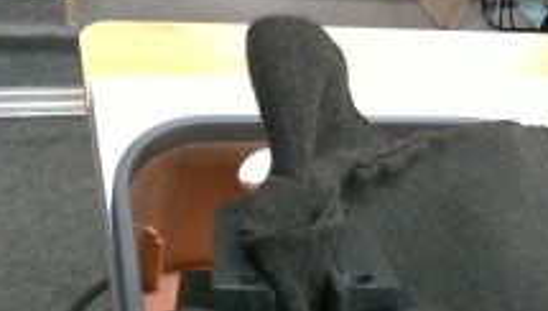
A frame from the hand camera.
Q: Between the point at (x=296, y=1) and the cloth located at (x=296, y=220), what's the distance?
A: approx. 174.4 centimeters
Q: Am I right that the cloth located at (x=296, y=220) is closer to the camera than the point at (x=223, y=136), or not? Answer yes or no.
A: yes
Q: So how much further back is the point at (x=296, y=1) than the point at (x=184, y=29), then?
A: approx. 132.1 centimeters
